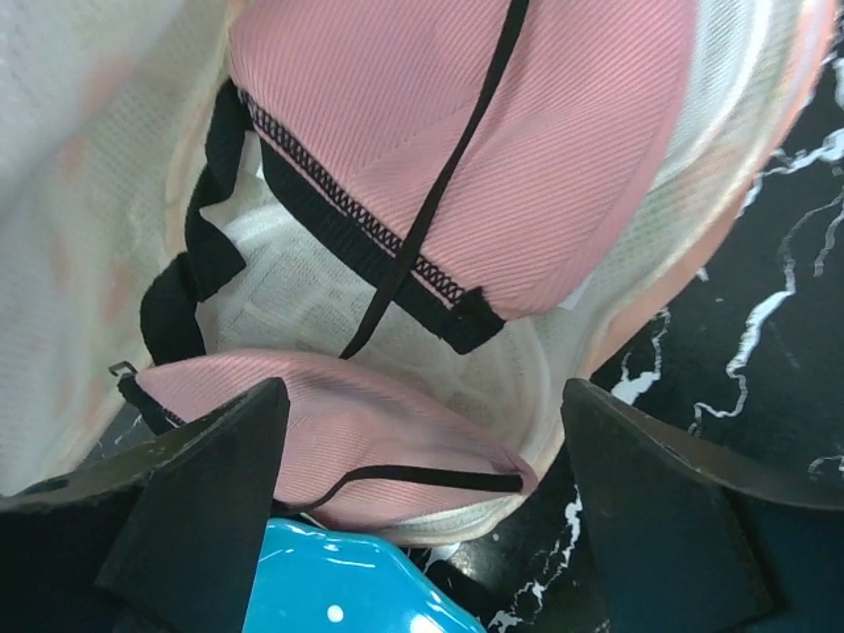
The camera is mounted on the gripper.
How far does the arm still need to advance before the fingertips are even with the bag near (450,198)?
(1) 29 centimetres (2) 7 centimetres (3) 3 centimetres (4) 14 centimetres
=> (3) 3 centimetres
